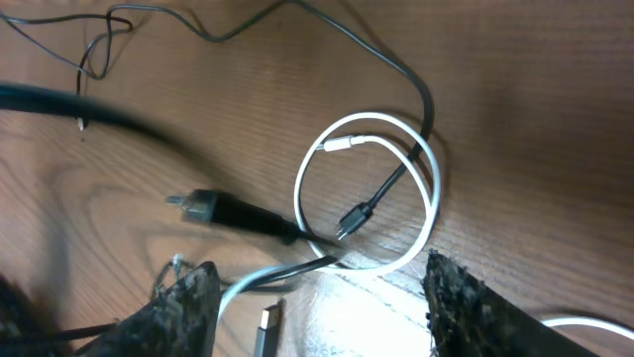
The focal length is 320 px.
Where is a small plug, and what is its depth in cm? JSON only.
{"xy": [355, 218], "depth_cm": 18.9}
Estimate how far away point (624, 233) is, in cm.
13.2
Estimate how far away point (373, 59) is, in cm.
19.2
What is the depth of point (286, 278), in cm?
21.1
